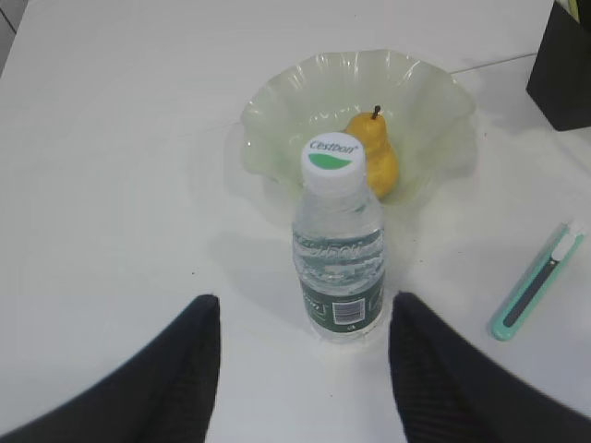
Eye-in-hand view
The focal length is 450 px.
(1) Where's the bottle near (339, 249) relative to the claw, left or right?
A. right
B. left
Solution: A
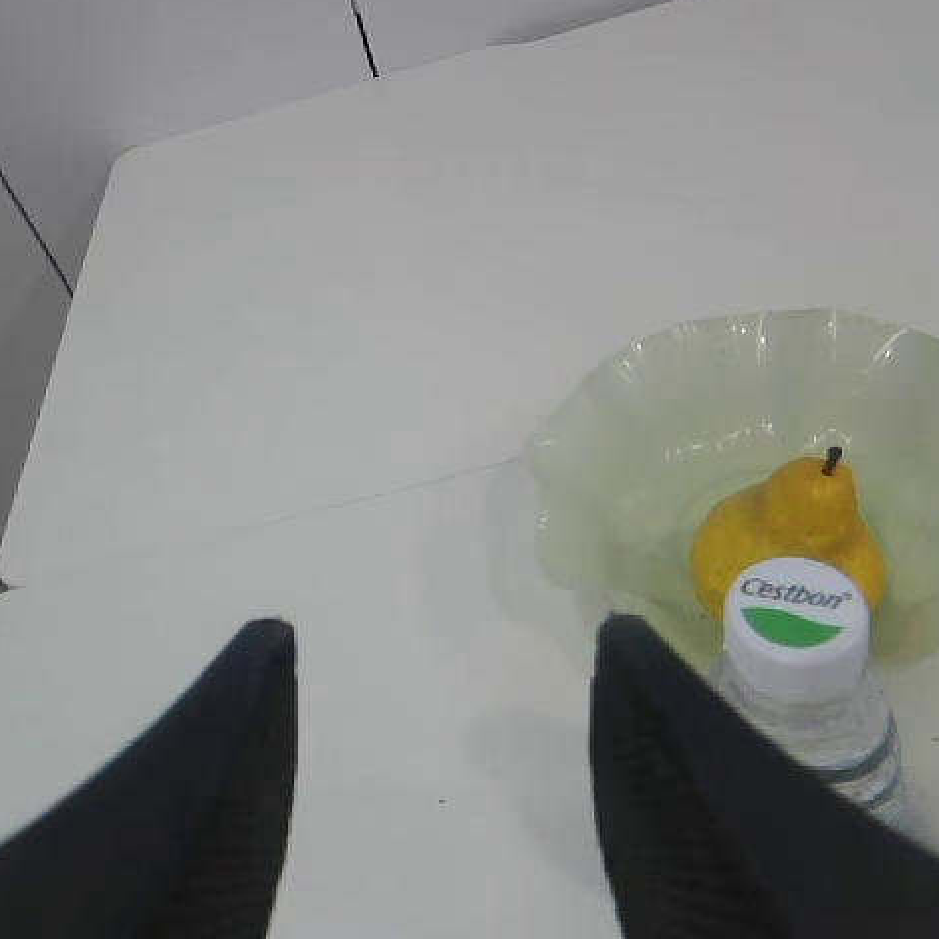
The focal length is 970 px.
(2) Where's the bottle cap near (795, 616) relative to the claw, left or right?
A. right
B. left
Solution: A
